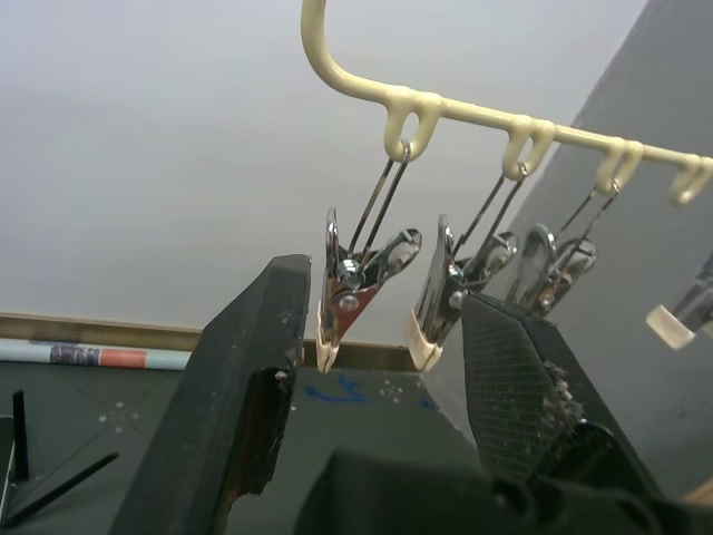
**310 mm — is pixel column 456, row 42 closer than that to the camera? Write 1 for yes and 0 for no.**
0

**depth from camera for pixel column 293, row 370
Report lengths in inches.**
2.7 in

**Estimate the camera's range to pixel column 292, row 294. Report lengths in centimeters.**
7.9 cm

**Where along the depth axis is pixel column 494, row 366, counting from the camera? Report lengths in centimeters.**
8.3 cm

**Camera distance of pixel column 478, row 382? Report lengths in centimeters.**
9.0 cm

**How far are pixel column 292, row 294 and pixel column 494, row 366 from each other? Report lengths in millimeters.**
40 mm

